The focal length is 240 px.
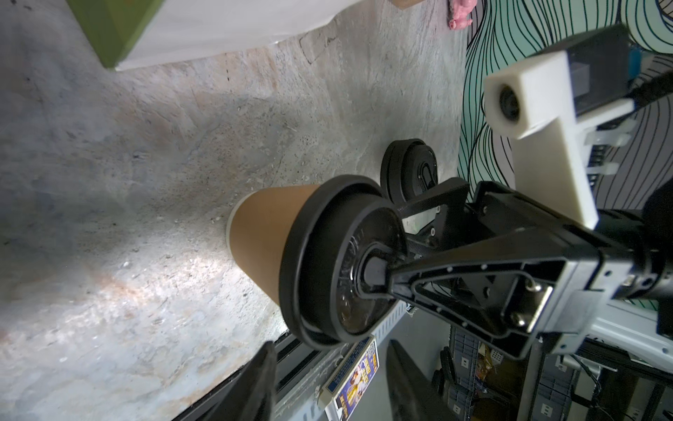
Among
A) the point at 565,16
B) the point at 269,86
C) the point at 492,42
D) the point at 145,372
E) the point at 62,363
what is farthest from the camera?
the point at 492,42

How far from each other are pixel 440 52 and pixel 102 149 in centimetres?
47.9

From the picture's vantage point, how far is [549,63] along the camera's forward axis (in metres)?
0.105

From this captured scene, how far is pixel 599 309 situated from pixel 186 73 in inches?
9.79

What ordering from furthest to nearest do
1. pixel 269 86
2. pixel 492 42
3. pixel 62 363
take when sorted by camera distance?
pixel 492 42
pixel 269 86
pixel 62 363

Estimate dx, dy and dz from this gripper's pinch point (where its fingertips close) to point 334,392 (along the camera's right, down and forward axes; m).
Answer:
(0.004, 0.132, 0.168)

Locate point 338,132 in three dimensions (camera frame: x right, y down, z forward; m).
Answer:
(0.008, -0.081, 0.243)

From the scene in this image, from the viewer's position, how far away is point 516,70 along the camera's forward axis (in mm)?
115

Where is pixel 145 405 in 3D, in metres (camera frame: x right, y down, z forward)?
(-0.115, 0.109, 0.145)

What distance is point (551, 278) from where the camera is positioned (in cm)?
10.9

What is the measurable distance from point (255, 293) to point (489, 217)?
0.605 ft

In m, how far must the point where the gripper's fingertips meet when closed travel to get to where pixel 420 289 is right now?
0.064

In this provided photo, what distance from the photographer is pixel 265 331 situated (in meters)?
0.207

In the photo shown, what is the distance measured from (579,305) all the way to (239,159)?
0.686ft

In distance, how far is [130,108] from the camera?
0.401ft

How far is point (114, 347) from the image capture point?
13.1 centimetres

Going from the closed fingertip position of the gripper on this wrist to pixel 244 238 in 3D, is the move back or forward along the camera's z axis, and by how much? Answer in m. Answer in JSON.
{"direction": "forward", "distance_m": 0.049}

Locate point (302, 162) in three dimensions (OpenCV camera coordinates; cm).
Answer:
(-2.6, -4.5, 21.3)

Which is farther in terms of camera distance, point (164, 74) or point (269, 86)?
point (269, 86)

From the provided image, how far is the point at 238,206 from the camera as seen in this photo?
6.73 inches

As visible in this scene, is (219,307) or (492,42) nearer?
(219,307)

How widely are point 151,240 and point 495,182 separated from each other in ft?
0.780

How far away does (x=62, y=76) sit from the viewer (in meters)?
0.105

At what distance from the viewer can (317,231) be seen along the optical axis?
4.18 inches

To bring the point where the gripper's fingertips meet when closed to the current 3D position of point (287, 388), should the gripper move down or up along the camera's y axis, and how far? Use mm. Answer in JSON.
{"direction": "down", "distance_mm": 107}

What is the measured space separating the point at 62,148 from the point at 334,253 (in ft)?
0.431

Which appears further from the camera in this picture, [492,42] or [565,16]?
[492,42]
